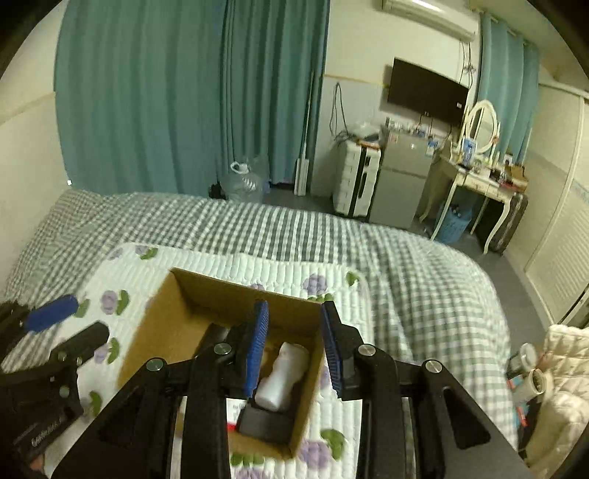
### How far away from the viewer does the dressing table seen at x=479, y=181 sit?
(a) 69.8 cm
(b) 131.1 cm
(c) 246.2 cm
b

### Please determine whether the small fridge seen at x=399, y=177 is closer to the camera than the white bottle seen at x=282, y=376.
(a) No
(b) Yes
a

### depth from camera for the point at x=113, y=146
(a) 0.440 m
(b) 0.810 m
b

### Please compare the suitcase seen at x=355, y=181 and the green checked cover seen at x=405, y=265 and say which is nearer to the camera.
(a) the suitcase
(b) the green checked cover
b

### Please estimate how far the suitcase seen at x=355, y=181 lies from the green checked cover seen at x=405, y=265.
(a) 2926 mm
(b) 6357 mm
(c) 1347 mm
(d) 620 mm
c

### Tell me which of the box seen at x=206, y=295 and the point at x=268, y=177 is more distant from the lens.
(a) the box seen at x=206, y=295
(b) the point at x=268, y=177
b

